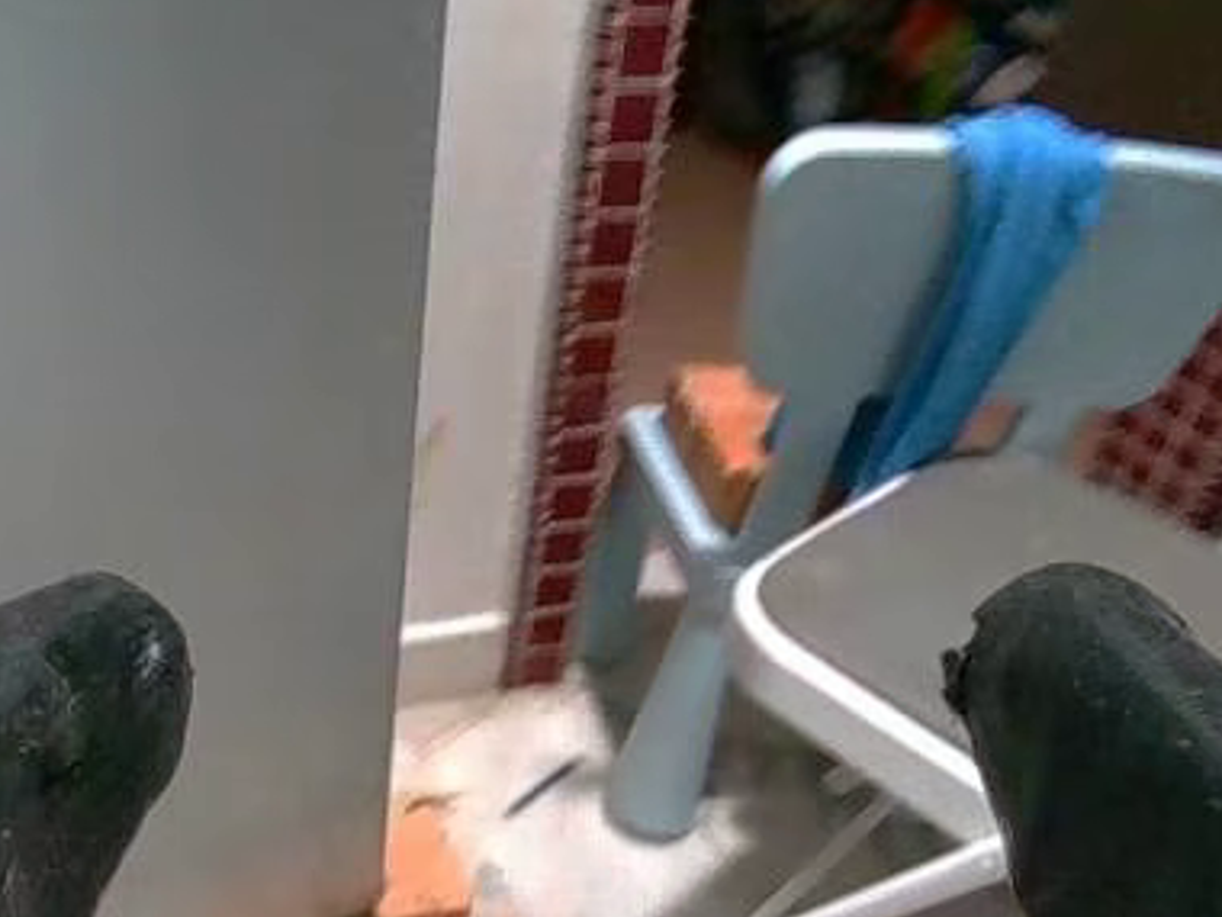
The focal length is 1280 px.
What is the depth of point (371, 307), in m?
0.584
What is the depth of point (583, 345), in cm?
114.0
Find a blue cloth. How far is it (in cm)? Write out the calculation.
Position in the image: (1030, 175)
Edges: (947, 449), (1040, 111)
Size in pixels = √((1040 - 947)² + (449 - 111)²) = 351 px
True size ≈ 24.0 cm
Depth = focal length × true size / size in pixels = 1280 × 24.0 / 351 = 87.5 cm
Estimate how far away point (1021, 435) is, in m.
1.004
